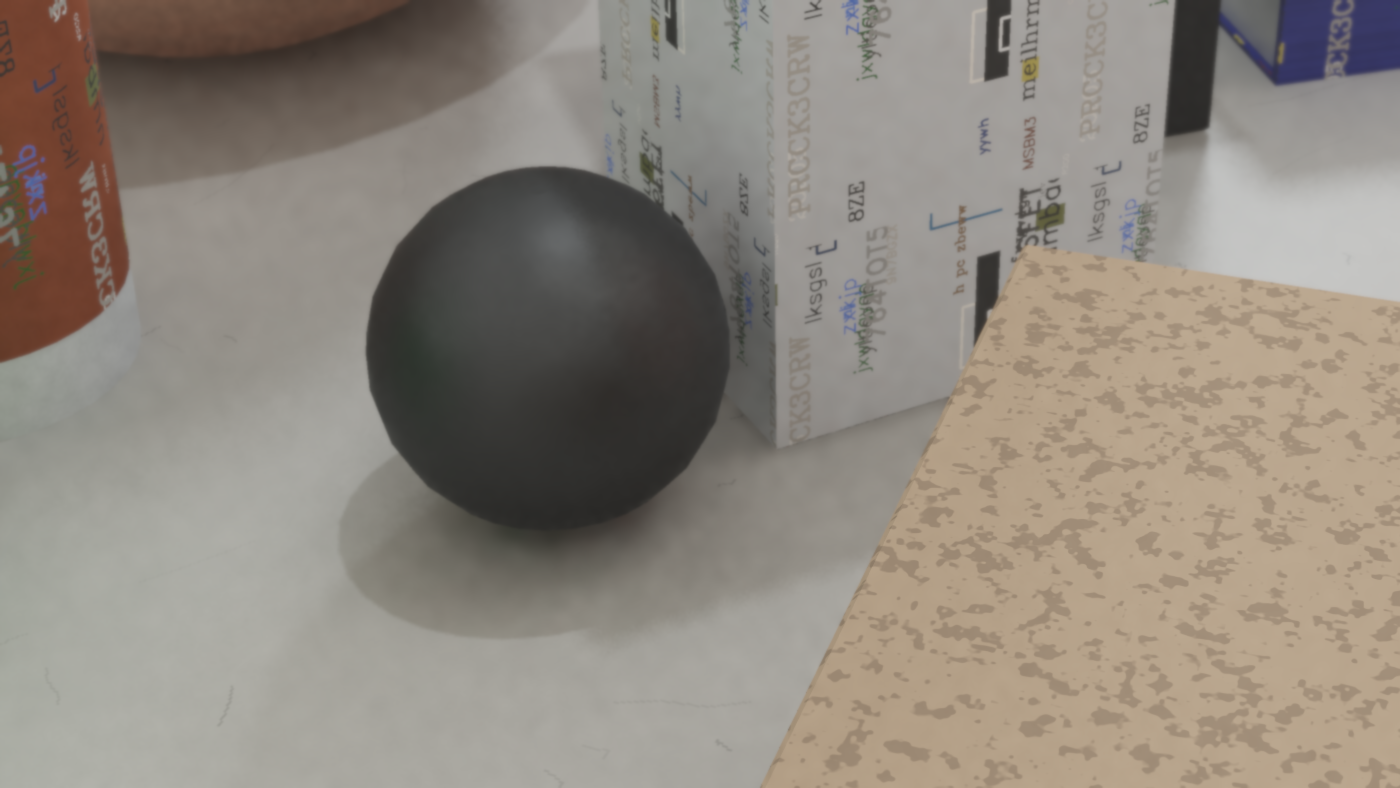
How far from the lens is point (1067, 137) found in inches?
17.27

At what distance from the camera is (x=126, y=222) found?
51.3cm

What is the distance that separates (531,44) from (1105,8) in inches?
6.92

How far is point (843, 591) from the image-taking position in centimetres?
41.3

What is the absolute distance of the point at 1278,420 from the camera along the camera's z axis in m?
0.305

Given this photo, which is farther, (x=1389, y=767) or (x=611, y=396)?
(x=611, y=396)

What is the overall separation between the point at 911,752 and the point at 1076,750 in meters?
0.016

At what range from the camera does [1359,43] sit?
54.8cm

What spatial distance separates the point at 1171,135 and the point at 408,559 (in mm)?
192

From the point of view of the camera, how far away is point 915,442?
0.446 metres

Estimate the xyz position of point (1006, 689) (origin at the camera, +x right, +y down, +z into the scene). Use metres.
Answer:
(0.030, 0.029, 0.267)

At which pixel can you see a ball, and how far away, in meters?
(547, 348), 0.392 meters

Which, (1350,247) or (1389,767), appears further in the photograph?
(1350,247)

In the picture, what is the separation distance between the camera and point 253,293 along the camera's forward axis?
19.31 inches

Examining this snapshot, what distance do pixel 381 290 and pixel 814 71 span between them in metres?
0.074

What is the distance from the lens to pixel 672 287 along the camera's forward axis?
15.80 inches

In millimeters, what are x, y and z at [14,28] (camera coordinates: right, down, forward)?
(-107, -57, 420)

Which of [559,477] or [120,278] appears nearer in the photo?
[559,477]
